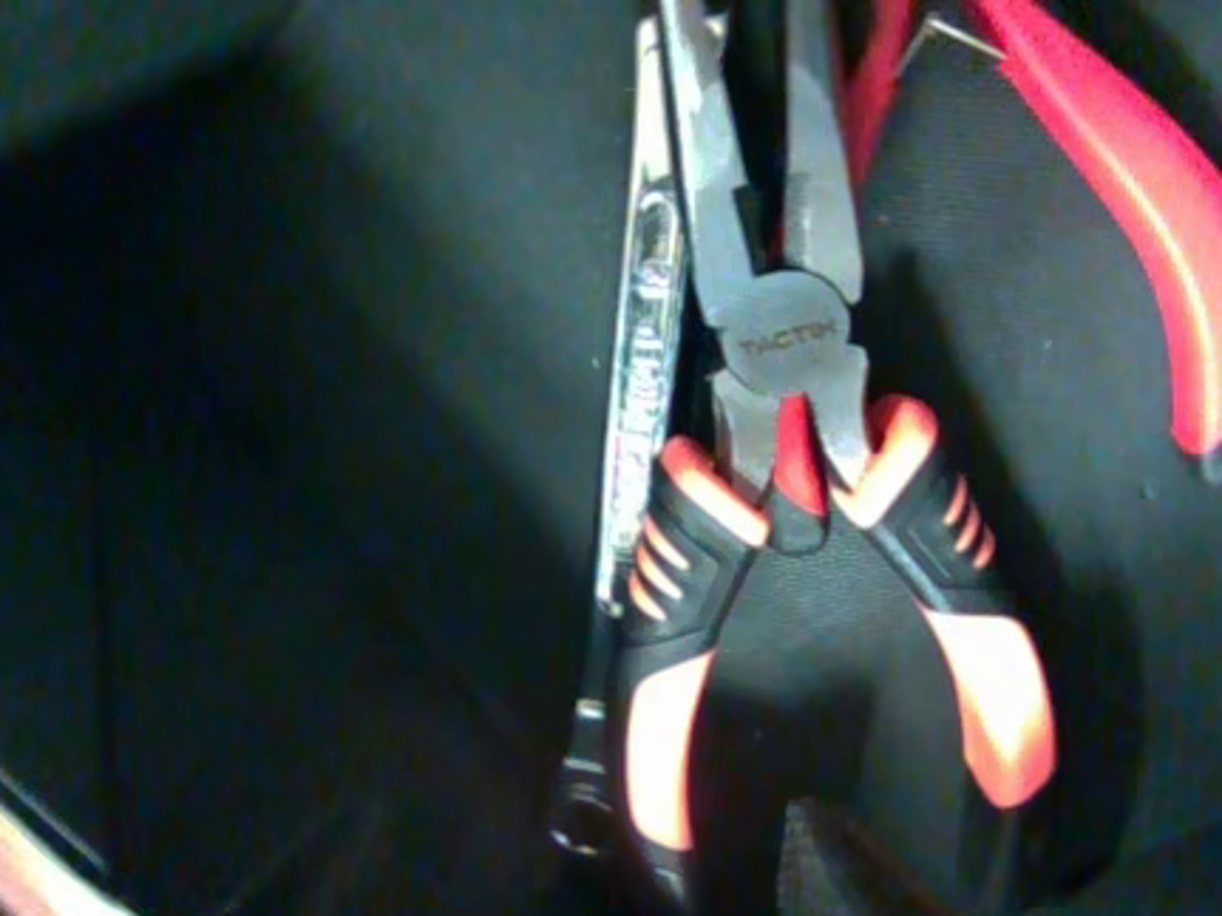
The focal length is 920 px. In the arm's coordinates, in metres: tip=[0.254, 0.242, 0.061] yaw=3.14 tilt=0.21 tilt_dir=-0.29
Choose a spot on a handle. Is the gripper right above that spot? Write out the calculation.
Handle: at (701, 526)
Where the gripper would land: (645, 639)
Error right in the image ≈ 0.008 m
Error up in the image ≈ 0.019 m
Image right, in the arm's axes = (cos(yaw), sin(yaw)) = (cos(3.14), sin(3.14)) = (-1.000, 0.002)
Image up, in the arm's axes = (-sin(yaw), cos(yaw)) = (-0.002, -1.000)
Move = error right * image right + error up * image up = 0.008 * (-1.000, 0.002) + 0.019 * (-0.002, -1.000) = (-0.008, -0.019) m
Goal = tip + move = (0.254, 0.242) + (-0.008, -0.019) = (0.246, 0.223) m
Distance to move = sqrt((-0.008)^2 + (-0.019)^2) = 0.021 m
Lined up (within 0.02 m)? 0.021 >= 0.02, so no
